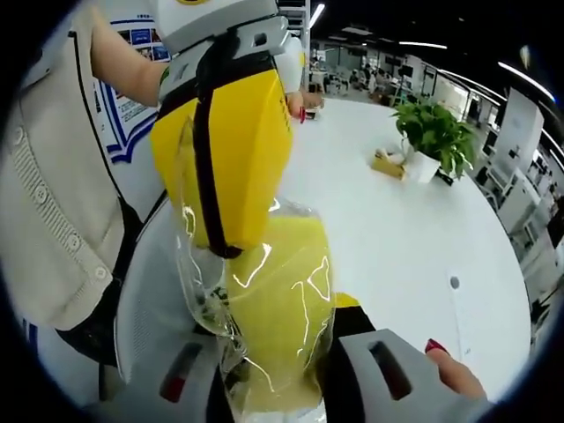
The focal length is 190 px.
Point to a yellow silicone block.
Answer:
(277, 326)

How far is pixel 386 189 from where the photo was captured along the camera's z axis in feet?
1.854

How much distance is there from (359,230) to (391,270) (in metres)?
0.137

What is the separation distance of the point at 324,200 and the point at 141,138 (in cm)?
157.6

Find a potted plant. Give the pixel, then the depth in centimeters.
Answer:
(432, 131), 41.1 centimeters

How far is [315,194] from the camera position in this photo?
0.552 m

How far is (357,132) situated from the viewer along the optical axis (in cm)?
89.5

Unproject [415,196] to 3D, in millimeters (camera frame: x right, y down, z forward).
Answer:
(466, -41, 536)

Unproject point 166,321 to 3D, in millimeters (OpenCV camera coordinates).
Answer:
(-224, 217, 257)

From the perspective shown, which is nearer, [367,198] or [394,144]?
[367,198]

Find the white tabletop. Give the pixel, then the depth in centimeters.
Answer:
(396, 229), 44.8 centimeters

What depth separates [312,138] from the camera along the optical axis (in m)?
0.821

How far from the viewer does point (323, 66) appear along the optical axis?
4.466 m

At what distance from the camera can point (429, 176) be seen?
1.829 ft

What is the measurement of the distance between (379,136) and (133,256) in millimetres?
1133

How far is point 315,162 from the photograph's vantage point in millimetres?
672

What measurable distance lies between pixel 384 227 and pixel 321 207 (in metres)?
0.190

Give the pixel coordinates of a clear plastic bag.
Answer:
(198, 300)

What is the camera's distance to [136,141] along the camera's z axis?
3.618 feet

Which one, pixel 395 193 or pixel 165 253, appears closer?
pixel 165 253

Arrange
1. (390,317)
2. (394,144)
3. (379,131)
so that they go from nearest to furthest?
(390,317) < (394,144) < (379,131)
